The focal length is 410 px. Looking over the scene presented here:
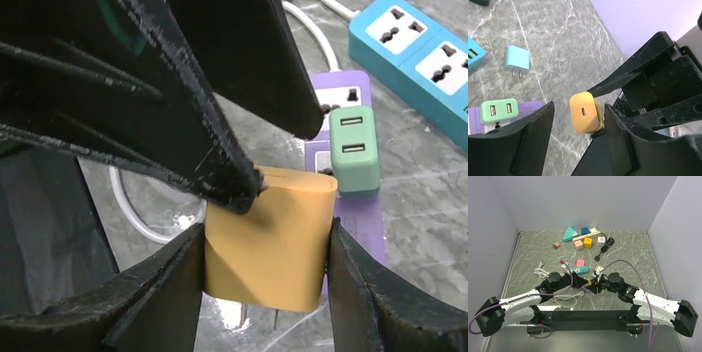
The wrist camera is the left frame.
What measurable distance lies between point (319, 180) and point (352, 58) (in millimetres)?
230

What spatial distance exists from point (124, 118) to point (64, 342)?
0.069 metres

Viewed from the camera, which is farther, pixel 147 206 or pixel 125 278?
pixel 147 206

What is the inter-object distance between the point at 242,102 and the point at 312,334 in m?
0.173

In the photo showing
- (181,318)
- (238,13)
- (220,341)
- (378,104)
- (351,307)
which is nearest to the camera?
(351,307)

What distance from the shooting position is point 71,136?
117mm

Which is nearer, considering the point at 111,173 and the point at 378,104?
the point at 378,104

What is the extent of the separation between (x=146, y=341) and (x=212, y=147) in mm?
47

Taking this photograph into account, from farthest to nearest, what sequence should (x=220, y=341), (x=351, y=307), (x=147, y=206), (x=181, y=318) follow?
(x=147, y=206) > (x=220, y=341) > (x=181, y=318) > (x=351, y=307)

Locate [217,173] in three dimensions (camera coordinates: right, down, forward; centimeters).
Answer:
(-0.4, -0.1, 10.8)

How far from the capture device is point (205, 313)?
0.287m

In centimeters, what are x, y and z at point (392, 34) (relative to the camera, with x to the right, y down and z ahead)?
(11.8, -10.6, 29.4)

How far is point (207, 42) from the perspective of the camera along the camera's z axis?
0.164 meters

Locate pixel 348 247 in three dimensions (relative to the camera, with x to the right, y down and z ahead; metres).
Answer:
(0.033, 0.021, 0.113)

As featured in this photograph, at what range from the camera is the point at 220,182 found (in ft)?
0.359

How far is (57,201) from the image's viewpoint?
350mm

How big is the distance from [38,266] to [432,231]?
0.296 metres

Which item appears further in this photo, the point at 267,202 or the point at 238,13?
the point at 238,13

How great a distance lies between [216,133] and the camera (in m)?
0.102

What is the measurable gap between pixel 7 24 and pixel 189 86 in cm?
5.0

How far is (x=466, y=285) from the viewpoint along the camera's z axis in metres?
0.247

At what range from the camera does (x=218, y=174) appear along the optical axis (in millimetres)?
108

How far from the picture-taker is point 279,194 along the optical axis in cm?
12.3
